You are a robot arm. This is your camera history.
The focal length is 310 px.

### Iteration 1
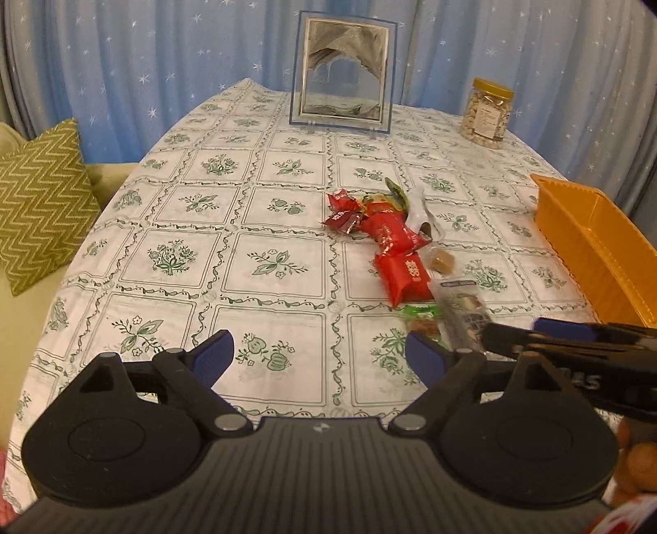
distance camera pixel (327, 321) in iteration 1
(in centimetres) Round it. 23cm

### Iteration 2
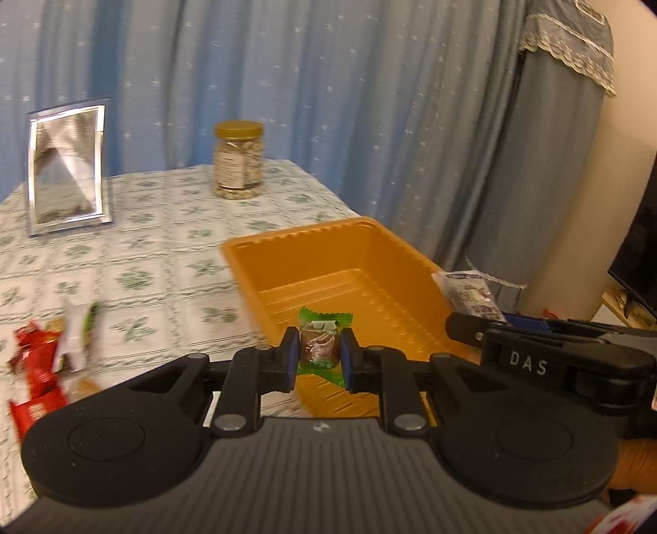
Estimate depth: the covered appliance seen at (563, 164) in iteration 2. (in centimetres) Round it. 87cm

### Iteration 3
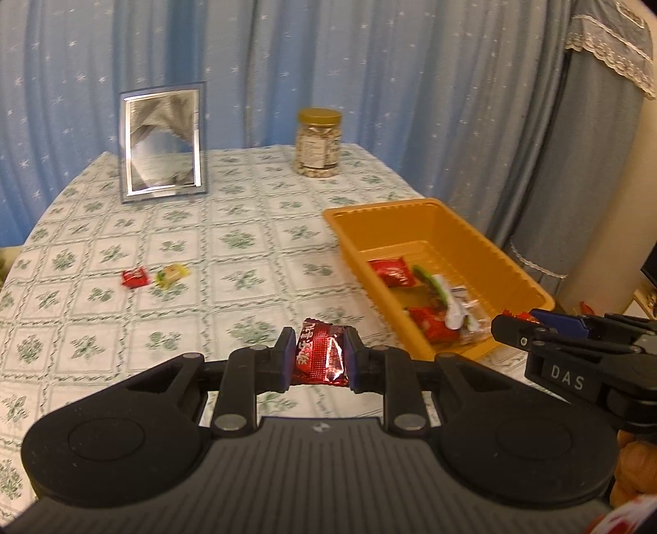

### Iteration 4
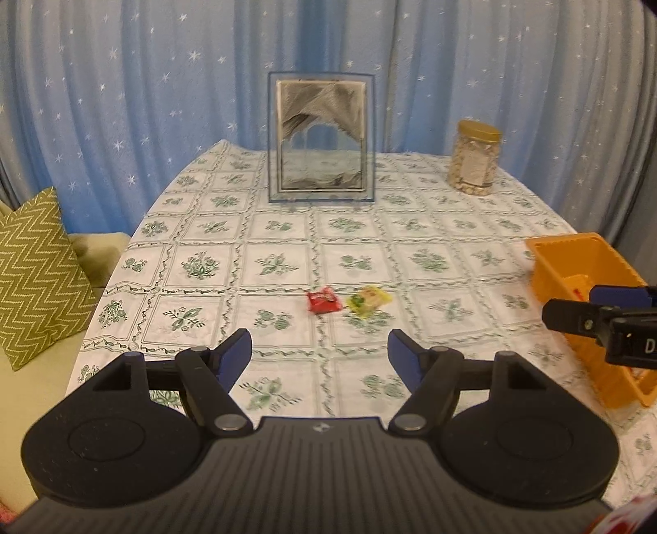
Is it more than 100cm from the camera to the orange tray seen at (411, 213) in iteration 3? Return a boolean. false
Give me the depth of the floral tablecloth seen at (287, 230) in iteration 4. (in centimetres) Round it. 44cm
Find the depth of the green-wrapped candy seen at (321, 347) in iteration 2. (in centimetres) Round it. 14cm
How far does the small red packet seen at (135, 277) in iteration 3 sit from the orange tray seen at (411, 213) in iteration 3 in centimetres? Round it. 41cm
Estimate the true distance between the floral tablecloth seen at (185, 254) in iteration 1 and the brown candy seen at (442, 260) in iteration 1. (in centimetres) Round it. 24cm
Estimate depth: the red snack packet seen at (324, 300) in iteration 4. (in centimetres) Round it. 32cm
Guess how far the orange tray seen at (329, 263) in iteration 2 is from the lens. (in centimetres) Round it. 40cm
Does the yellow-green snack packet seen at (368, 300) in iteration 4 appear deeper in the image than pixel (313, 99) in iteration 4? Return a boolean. false
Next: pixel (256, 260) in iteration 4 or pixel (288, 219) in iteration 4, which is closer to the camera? pixel (256, 260) in iteration 4
